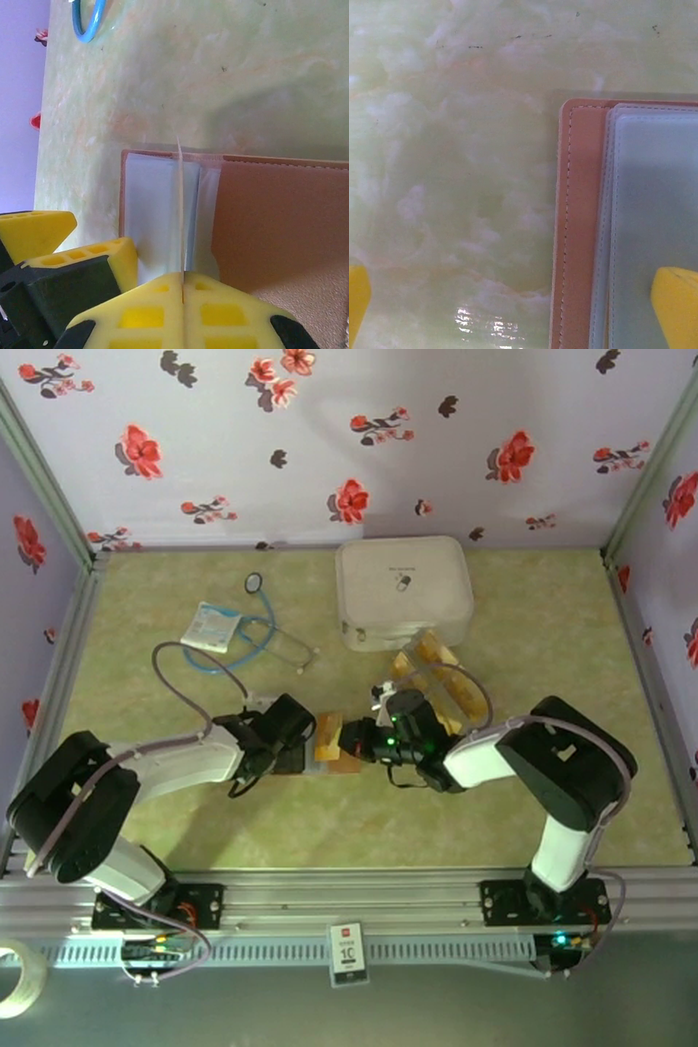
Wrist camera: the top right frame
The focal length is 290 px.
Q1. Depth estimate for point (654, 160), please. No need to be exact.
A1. 0.09m

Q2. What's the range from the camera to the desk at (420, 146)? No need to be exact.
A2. 0.11m

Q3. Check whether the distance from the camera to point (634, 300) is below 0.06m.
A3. Nope

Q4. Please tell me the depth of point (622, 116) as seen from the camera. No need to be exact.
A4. 0.10m

